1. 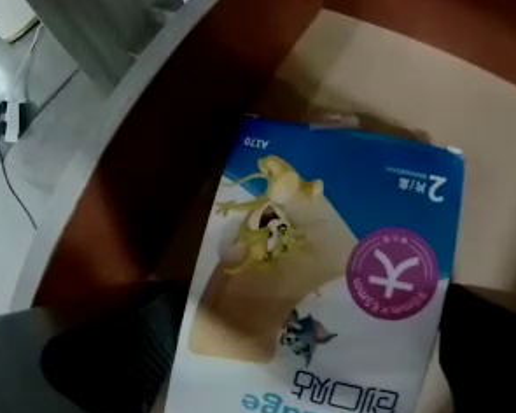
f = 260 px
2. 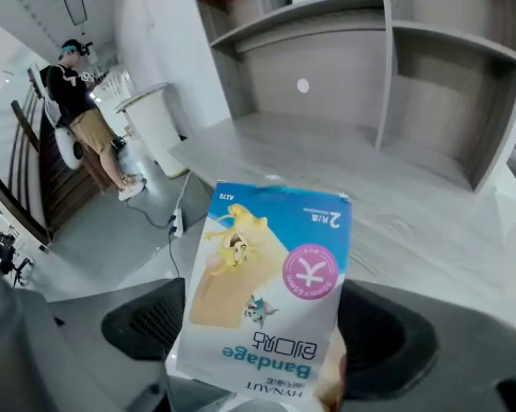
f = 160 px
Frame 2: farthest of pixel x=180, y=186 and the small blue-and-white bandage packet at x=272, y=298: pixel x=180, y=186
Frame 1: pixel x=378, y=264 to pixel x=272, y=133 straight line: 0.06 m
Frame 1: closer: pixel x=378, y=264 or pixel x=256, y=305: pixel x=378, y=264
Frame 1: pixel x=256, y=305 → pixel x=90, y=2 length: 0.75 m
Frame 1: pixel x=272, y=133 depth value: 0.10 m
